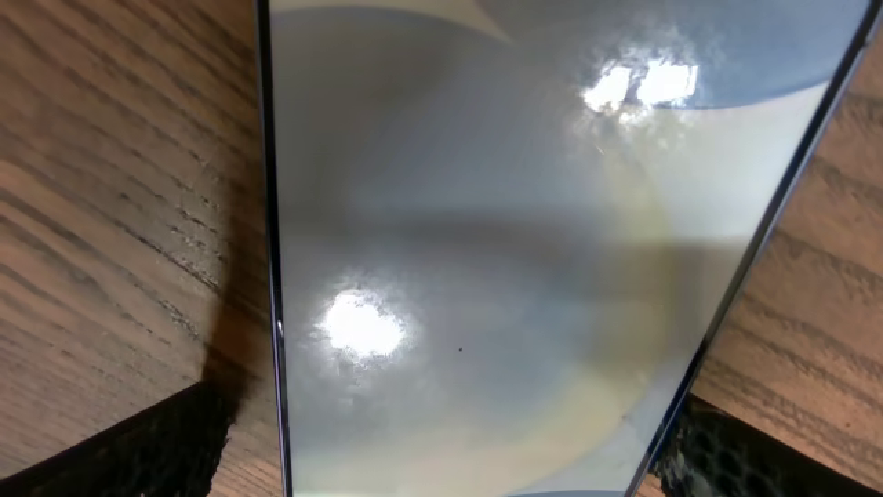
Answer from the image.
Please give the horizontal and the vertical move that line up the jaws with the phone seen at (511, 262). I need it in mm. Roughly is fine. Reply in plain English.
Pointing the fingers straight at the phone seen at (511, 262) calls for a shift of 13mm right and 35mm up.
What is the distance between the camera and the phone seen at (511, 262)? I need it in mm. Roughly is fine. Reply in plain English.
The distance from the camera to the phone seen at (511, 262) comes out to 80mm.
